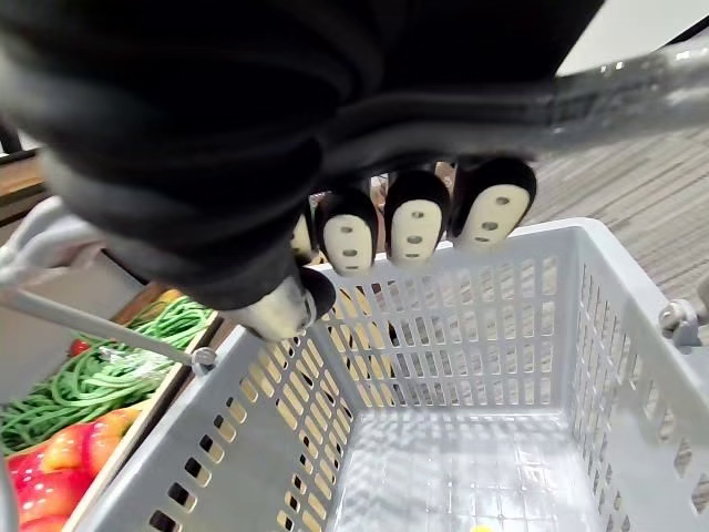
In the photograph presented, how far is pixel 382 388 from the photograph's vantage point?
36.1 cm

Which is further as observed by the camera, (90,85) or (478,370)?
(478,370)

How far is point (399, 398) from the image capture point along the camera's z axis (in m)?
0.36

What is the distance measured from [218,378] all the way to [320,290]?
0.15 meters

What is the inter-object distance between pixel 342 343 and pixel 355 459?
116 mm

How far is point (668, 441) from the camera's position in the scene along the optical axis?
11.7 centimetres

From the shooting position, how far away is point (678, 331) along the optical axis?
0.11m

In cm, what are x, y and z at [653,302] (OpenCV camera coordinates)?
(12.8, 0.9, 13.9)

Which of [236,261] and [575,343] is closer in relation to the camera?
[236,261]

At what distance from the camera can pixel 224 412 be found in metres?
0.22

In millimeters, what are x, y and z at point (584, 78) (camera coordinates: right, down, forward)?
(45, -38, 63)

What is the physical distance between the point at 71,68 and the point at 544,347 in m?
0.33

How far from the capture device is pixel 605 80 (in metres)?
0.06

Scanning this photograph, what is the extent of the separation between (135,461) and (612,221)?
41.40 inches

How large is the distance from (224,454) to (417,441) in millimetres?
192

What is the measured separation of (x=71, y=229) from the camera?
0.11 metres

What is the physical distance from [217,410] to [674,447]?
0.22 meters

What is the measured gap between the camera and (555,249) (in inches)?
9.22

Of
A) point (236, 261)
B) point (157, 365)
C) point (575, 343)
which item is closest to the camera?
point (236, 261)

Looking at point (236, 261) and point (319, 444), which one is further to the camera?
point (319, 444)

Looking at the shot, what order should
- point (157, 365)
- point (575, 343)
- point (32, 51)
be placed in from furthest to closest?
point (157, 365) → point (575, 343) → point (32, 51)

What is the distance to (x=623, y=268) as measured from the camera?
6.69 inches

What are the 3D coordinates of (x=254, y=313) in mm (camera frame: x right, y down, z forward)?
(-23, 9, 84)
